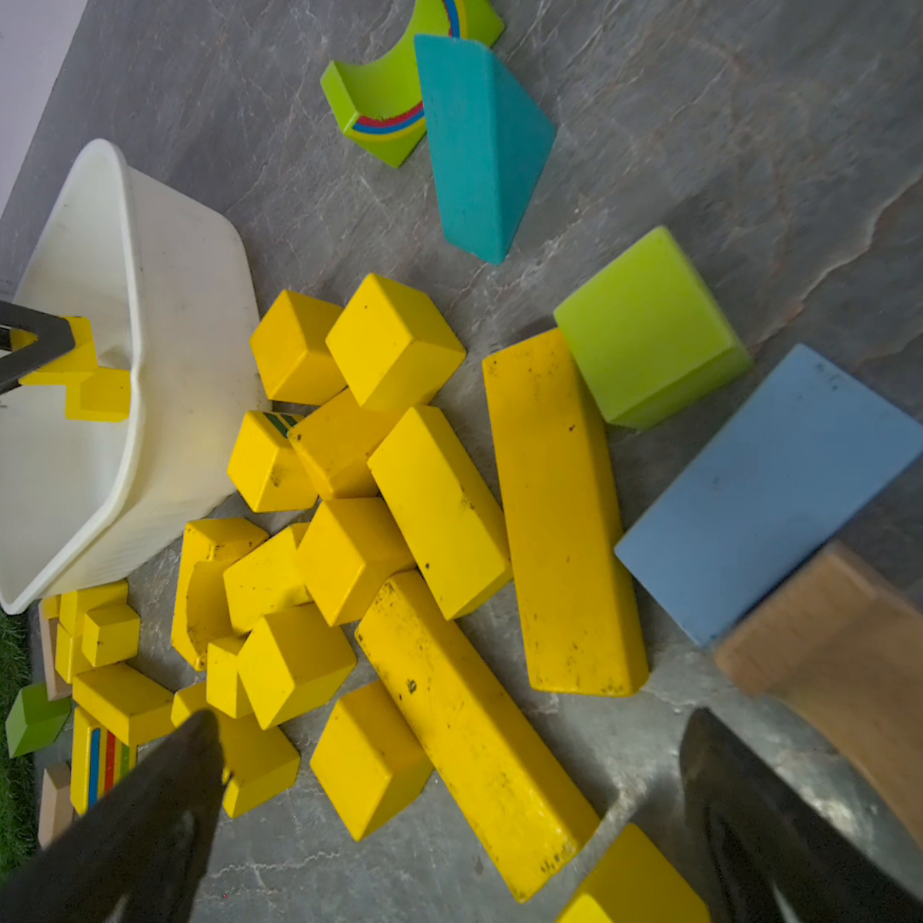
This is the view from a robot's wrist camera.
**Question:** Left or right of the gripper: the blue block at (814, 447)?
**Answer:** Right.

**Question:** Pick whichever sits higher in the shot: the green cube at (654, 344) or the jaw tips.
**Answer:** In the shot, the green cube at (654, 344) appears higher than the jaw tips.

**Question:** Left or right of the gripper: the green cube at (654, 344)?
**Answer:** Right.

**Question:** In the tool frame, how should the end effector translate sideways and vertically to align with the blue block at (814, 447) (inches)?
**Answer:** Go 2.9 in to the right and 1.6 in up.

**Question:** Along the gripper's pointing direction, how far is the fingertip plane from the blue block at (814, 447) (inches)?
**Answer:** Approx. 1.3 in.

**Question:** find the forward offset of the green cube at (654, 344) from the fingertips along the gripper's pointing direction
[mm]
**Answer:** 48 mm in the pointing direction.

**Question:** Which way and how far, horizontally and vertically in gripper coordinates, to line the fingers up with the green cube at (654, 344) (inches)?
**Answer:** The in-plane displacement from the gripper axis to the green cube at (654, 344) amounts to 1.7 in to the right and 2.2 in up.

